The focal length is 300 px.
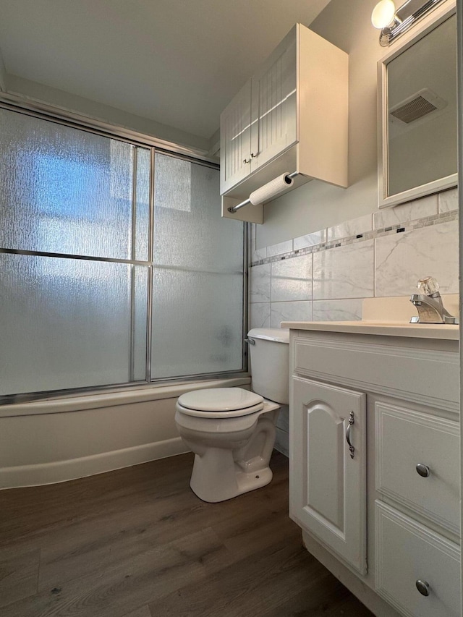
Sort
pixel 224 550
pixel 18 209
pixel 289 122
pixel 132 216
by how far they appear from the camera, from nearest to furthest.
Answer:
pixel 224 550
pixel 289 122
pixel 18 209
pixel 132 216

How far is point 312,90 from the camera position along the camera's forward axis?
4.24 feet

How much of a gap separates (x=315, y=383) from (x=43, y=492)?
1384 mm

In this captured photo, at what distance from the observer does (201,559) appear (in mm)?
1011

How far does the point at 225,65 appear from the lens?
182 cm

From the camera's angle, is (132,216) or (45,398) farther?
(132,216)

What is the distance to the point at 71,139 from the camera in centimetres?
164

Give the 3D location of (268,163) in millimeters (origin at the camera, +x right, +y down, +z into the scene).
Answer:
(176, -698, 1436)

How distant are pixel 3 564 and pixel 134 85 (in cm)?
254

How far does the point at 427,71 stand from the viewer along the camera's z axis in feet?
3.57

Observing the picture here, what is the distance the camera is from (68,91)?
202 centimetres

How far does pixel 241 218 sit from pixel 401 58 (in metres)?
1.05

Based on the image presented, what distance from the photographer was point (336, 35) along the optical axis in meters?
1.45

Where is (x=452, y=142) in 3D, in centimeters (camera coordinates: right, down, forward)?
(75, -56, 101)

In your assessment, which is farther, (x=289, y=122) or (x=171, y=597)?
(x=289, y=122)

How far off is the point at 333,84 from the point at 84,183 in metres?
1.37

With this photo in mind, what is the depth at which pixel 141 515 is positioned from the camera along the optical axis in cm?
124

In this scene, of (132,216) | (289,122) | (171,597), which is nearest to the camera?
(171,597)

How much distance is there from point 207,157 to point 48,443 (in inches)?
76.2

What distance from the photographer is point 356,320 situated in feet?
4.30

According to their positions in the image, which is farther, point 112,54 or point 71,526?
point 112,54

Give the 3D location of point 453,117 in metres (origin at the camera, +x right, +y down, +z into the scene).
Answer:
(0.74, -0.64, 1.00)

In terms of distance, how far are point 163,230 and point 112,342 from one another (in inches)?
29.8
